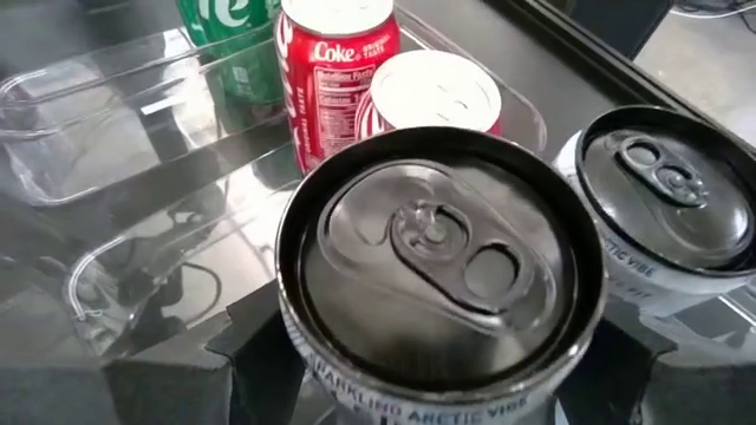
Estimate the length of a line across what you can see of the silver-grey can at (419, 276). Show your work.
True size ~ 5.9 cm
Edge pixels: (277, 276), (605, 276)
Size in the image = 605 - 277 = 328 px
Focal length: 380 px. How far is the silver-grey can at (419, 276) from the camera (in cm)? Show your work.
Distance = focal length * true size / size in the image = 380 * 5.9 / 328 = 6.8 cm
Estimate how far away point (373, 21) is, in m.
0.186
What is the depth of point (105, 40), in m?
0.364
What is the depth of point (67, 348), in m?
0.216
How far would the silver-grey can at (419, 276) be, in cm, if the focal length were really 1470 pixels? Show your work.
Distance = focal length * true size / size in the image = 1470 * 5.9 / 328 = 26.4 cm
